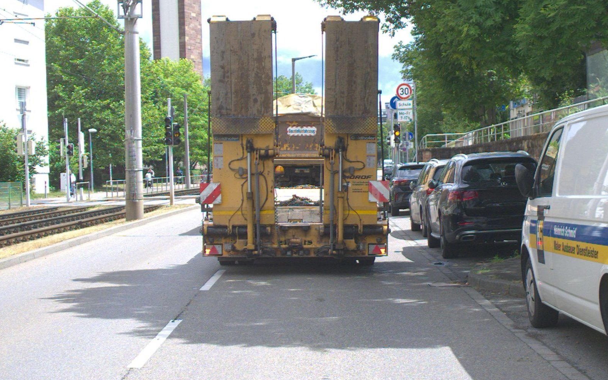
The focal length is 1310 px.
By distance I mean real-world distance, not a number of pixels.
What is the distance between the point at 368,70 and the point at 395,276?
278 centimetres

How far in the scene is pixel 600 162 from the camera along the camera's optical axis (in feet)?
31.5

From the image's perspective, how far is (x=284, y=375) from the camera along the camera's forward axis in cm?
964

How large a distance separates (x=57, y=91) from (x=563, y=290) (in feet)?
232

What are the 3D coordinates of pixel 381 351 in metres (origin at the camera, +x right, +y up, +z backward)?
(0.64, -1.33, -10.91)

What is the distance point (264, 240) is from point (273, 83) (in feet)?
6.82

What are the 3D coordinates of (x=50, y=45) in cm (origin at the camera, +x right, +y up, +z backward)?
(-1520, 862, -7854)

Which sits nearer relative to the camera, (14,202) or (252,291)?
(252,291)

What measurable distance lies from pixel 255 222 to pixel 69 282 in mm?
2575

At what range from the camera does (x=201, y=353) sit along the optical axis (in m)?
10.8

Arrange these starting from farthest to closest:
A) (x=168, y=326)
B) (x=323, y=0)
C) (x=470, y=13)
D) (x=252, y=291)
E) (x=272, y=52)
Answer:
(x=323, y=0) → (x=272, y=52) → (x=252, y=291) → (x=470, y=13) → (x=168, y=326)

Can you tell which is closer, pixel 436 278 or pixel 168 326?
pixel 168 326

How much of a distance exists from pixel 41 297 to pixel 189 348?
4.80 meters

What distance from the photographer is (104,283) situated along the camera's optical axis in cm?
1725

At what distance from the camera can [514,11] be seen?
45.8ft

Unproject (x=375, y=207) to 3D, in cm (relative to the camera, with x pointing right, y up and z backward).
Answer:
(95, -24, -1739)

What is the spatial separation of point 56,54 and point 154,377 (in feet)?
236

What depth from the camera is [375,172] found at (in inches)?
684

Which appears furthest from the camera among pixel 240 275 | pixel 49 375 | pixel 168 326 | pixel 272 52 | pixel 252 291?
pixel 240 275

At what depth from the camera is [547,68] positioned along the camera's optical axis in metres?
12.8

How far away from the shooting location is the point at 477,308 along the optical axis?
14.1 metres

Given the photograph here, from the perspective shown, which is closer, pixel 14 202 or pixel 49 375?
pixel 49 375

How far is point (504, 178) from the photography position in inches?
790
